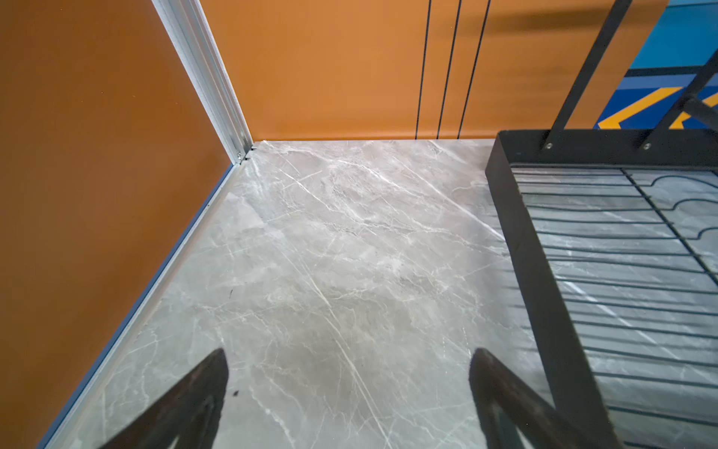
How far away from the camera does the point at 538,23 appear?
1.066 ft

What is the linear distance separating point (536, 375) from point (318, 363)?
0.17m

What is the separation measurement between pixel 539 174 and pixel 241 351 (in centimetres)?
39.8

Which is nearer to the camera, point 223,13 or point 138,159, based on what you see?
point 138,159

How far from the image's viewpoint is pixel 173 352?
23.1cm

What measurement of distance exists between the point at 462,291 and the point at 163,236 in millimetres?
371

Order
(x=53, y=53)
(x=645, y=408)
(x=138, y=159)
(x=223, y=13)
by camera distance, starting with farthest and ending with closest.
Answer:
(x=223, y=13), (x=138, y=159), (x=53, y=53), (x=645, y=408)

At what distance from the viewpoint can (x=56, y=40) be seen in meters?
0.23

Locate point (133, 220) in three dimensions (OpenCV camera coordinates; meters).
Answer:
(-0.253, 0.001, 0.292)

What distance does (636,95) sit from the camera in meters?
0.37

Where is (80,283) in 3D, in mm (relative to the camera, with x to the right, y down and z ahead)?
(-257, 56, 238)

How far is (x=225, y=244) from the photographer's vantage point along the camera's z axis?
12.24 inches

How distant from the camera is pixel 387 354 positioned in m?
0.21

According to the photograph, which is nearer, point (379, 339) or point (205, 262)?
point (379, 339)

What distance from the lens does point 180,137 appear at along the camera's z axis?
0.36 meters

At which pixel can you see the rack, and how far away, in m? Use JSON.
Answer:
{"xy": [520, 233], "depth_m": 0.221}

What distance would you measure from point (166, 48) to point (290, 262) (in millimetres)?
321

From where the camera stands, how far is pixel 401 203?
0.33 m
